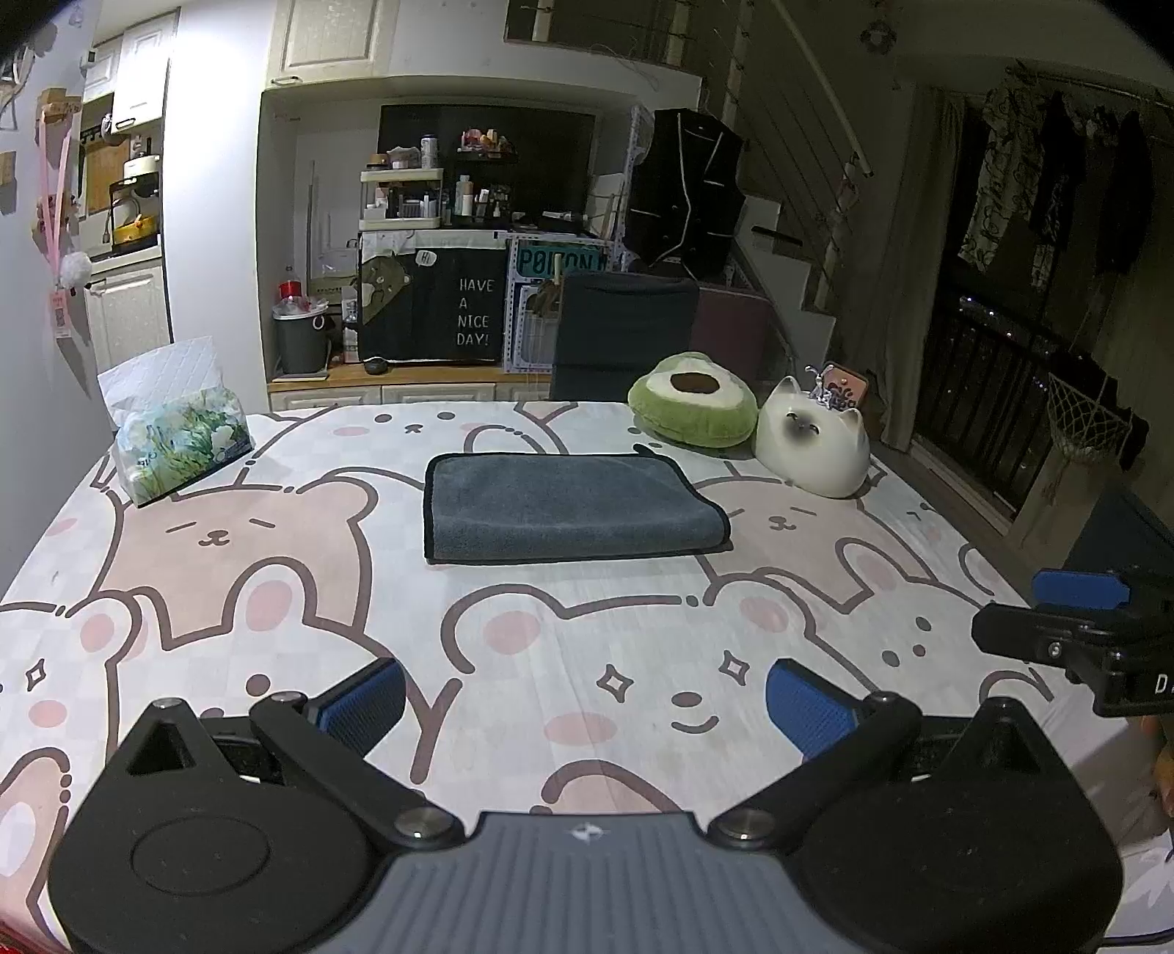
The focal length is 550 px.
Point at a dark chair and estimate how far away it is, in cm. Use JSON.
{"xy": [624, 335], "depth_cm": 136.5}
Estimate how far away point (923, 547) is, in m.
0.61
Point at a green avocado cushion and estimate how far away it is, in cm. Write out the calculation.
Position in the image: (694, 401)
Edges: (634, 381), (757, 418)
Apparent span = √((757 - 634)² + (418 - 381)²) = 128 px
Physical span ≈ 17.2 cm
Depth = focal length · physical span / apparent span = 550 · 17.2 / 128 = 73.9 cm
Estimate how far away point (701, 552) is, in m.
0.54
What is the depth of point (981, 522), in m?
2.27
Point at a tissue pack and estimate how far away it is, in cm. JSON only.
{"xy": [180, 434], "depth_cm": 50.4}
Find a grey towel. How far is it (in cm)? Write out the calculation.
Position in the image: (566, 507)
Edges: (423, 511), (709, 500)
Apparent span = √((709 - 423)² + (511 - 500)²) = 286 px
Physical span ≈ 29.8 cm
Depth = focal length · physical span / apparent span = 550 · 29.8 / 286 = 57.3 cm
